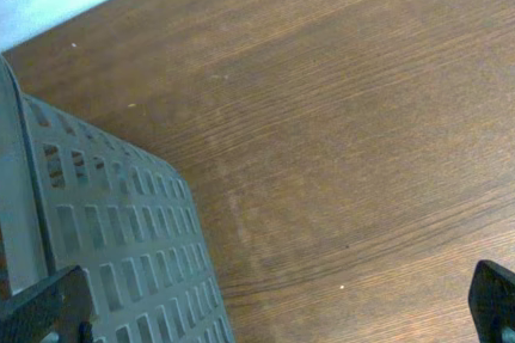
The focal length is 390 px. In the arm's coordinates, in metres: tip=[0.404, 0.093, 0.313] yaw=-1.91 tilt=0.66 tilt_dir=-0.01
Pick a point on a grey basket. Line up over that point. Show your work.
Grey basket: at (16, 176)
Spot straight below the gripper: (354, 229)
Gap right in the picture ≈ -0.129 m
Gap up in the picture ≈ 0.031 m
Picture right, in the arm's axes = (cos(yaw), sin(yaw)) = (cos(-1.91), sin(-1.91)) = (-0.333, -0.943)
Picture up, in the arm's axes = (-sin(yaw), cos(yaw)) = (0.943, -0.333)
Move = gap right × picture right + gap up × picture up = -0.129 × (-0.333, -0.943) + 0.031 × (0.943, -0.333) = (0.072, 0.111) m
Target = tip + move = (0.404, 0.093) + (0.072, 0.111) = (0.476, 0.204) m
Distance to move = √(0.072² + 0.111²) = 0.132 m
Lined up already (within 0.02 m)? 0.132 ≥ 0.02, so no
